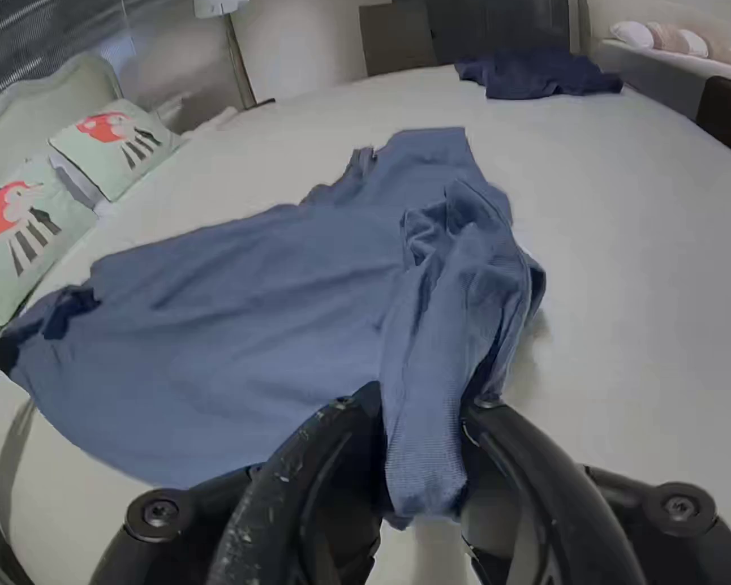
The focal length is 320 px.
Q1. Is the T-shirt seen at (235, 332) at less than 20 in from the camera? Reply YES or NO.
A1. YES

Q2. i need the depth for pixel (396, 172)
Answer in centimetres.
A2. 33.9 cm.

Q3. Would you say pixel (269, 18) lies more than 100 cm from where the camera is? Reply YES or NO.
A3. YES

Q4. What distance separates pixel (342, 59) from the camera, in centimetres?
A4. I'd say 211.2 cm.

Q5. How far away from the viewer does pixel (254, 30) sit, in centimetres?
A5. Estimated at 196.1 cm.

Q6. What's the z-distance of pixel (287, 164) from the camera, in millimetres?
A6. The camera is 485 mm from pixel (287, 164).

